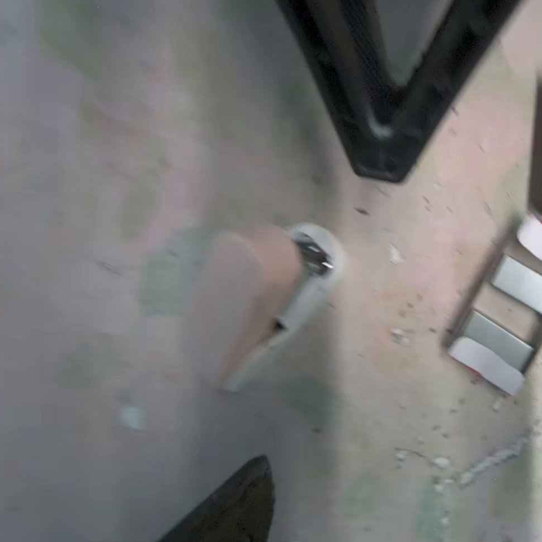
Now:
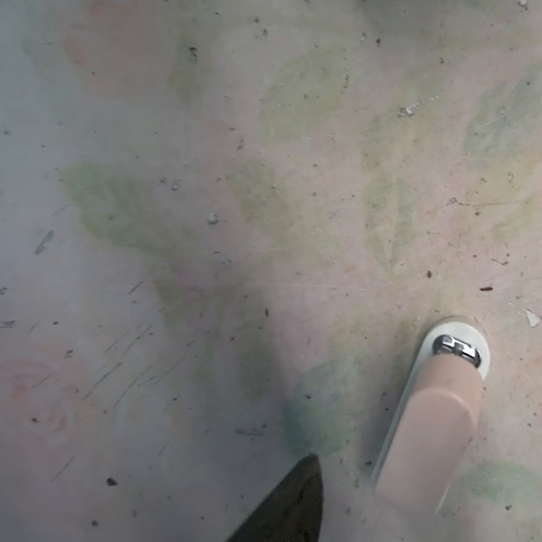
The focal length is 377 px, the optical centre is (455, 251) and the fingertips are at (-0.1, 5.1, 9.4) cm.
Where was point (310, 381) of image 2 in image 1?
[179, 240]
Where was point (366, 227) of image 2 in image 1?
[275, 118]
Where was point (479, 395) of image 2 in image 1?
[289, 271]
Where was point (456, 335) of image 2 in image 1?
[315, 238]
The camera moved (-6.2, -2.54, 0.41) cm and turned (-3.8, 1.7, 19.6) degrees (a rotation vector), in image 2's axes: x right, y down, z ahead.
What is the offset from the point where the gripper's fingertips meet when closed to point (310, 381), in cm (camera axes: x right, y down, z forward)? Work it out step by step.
In image 1: (179, 240)
Lens distortion: small
Without the rotation = (179, 240) rotated by (3.8, -1.7, -19.6) degrees = (171, 312)
Disparity in x = 171 − 310 = -139 px
Pixels from centre = 171 − 455 = -284 px
Depth = (focal length × move right − pixels from centre × move ahead) / disparity = (377 × (-6.2) − (-284) × 0.41) / (-139) = (-2337.4 − (-116.44)) / (-139) = -2220.96 / (-139) = 16.0 cm
Right of the camera ≈ -6.2 cm
Down from the camera ≈ 5.1 cm
Offset = (right, down, depth) − fingertips = (-6.2, 5.1, 16.0) − (-0.1, 5.1, 9.4) = (-6.1, 0.0, 6.6) cm
Between the fingers? no
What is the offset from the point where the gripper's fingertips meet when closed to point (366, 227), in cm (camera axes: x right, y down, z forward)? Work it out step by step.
In image 1: (275, 118)
Lens distortion: small
Without the rotation = (275, 118) rotated by (3.8, -1.7, -19.6) degrees = (217, 161)
Disparity in x = 217 − 366 = -149 px
Pixels from centre = 217 − 455 = -238 px
Depth = (focal length × move right − pixels from centre × move ahead) / disparity = (377 × (-6.2) − (-238) × 0.41) / (-149) = (-2337.4 − (-97.58)) / (-149) = -2239.82 / (-149) = 15.0 cm
Right of the camera = (x − centre x) × depth / focal length = (366 − 455) × 15.0 / 377 = -3.5 cm
Down from the camera = (y − centre y) × depth / focal length = (227 − 251) × 15.0 / 377 = -1.0 cm
Offset = (right, down, depth) − fingertips = (-3.5, -1.0, 15.0) − (-0.1, 5.1, 9.4) = (-3.4, -6.1, 5.6) cm
Between the fingers? no
